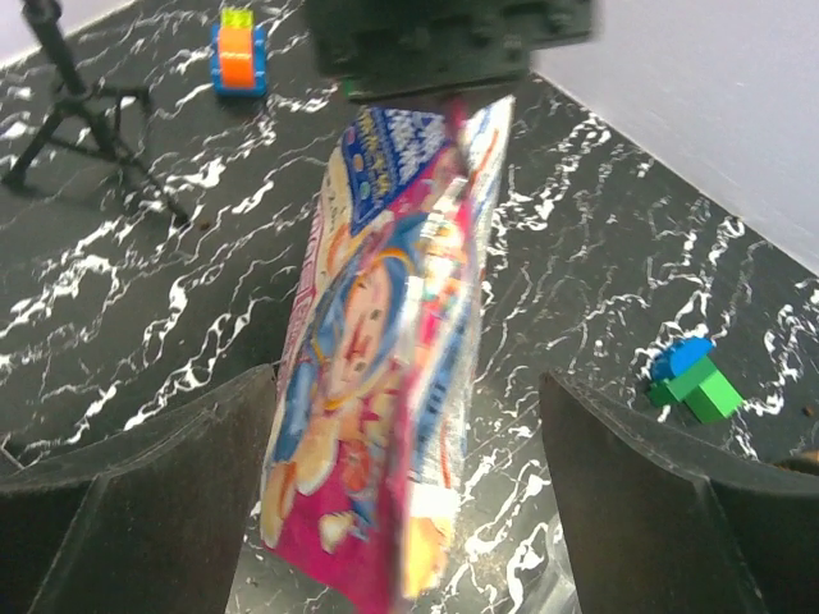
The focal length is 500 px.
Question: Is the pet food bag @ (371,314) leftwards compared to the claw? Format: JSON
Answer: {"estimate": true}

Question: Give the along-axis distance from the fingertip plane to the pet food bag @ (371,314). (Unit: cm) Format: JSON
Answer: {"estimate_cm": 6.9}

